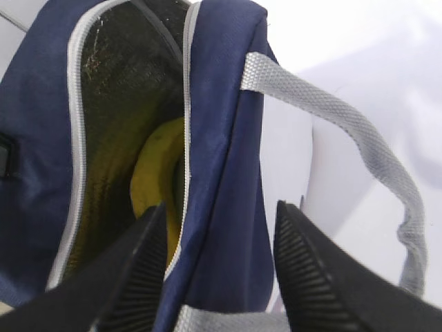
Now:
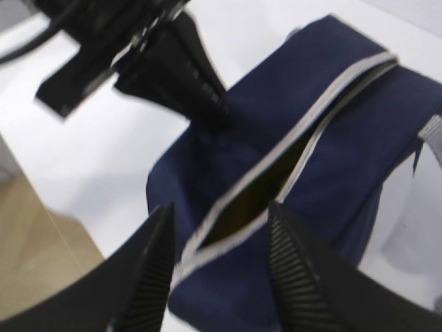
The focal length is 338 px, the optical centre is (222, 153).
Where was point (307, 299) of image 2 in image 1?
on the gripper
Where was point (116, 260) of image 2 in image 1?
on the gripper
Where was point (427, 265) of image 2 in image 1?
out of view
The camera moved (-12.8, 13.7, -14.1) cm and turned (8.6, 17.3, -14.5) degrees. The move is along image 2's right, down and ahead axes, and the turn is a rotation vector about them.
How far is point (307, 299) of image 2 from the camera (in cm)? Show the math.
Match in image 1: it moves with the camera, so can't triangulate
Estimated depth ≈ 7.3 cm
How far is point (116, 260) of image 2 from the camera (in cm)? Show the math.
Match in image 1: it moves with the camera, so can't triangulate
Estimated depth ≈ 8.1 cm
